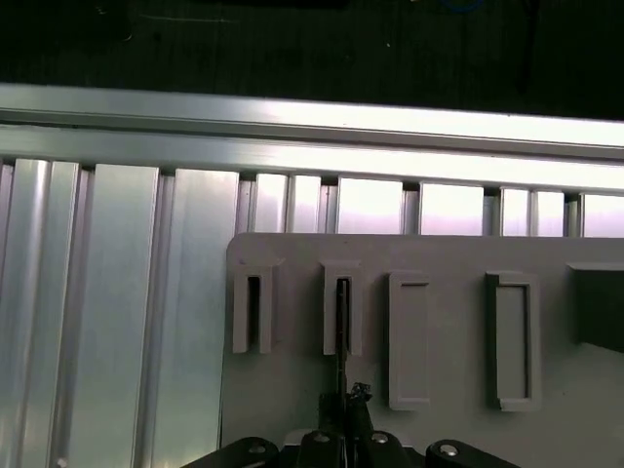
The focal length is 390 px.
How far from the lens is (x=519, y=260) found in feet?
0.588

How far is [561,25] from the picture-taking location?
1.010m

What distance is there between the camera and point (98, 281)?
18.1 centimetres

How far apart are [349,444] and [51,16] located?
129.1cm

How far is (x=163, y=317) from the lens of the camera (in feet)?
0.594

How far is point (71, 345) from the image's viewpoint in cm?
18.1

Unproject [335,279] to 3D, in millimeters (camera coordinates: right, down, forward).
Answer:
(11, 17, 164)

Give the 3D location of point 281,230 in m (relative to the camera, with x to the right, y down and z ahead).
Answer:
(-0.014, -0.004, 0.183)

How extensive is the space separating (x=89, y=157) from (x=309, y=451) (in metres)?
0.166

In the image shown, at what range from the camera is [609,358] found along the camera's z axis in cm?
17.8

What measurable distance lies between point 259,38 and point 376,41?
1.000 ft

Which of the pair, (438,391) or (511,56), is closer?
(438,391)

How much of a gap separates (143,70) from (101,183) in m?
0.971

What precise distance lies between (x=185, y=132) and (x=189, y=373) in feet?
0.378

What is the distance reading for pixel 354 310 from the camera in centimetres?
15.8

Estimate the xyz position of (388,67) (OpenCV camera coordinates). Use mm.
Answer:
(202, -446, 999)

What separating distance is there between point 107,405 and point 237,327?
81 mm

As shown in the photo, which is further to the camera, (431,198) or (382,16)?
(382,16)

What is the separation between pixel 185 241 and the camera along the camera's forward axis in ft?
0.600

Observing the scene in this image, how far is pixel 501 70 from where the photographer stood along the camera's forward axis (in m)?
1.002

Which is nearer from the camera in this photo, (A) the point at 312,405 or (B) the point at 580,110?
(A) the point at 312,405
